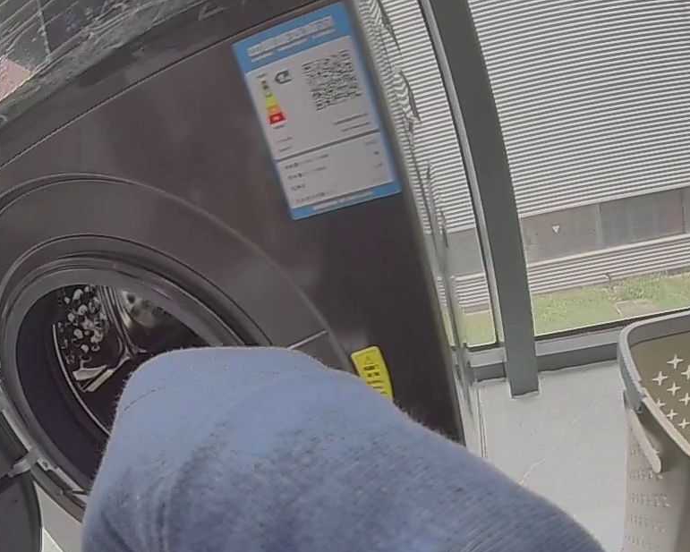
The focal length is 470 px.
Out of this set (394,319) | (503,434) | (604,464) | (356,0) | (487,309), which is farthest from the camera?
(487,309)

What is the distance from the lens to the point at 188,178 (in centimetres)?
28.5

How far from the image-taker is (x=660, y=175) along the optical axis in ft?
3.049

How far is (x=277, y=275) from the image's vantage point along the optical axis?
30.0 centimetres

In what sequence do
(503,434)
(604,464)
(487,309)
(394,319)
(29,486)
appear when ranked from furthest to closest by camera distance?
(487,309) > (503,434) > (604,464) > (29,486) > (394,319)

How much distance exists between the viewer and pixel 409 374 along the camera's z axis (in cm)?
30.7

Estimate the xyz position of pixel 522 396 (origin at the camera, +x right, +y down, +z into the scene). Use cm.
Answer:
(39.9, 25.8, 99.0)

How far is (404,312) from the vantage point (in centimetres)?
29.2

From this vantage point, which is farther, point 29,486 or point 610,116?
point 610,116

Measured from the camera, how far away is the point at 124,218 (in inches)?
12.22

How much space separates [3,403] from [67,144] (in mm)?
333

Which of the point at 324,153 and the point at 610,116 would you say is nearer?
the point at 324,153

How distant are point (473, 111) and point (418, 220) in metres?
0.647

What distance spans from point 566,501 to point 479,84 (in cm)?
73.4

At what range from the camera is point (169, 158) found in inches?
11.08

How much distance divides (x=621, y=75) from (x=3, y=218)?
108.1 cm

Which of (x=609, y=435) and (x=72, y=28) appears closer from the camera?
(x=72, y=28)

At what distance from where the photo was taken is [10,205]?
1.048ft

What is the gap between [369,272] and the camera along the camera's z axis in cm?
28.6

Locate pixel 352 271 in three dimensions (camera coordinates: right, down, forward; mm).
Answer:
(5, -3, 288)

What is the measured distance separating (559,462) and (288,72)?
2.656 feet

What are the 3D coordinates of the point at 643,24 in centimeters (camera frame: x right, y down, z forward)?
(61.5, -52.4, 83.2)

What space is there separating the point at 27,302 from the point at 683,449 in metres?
0.581
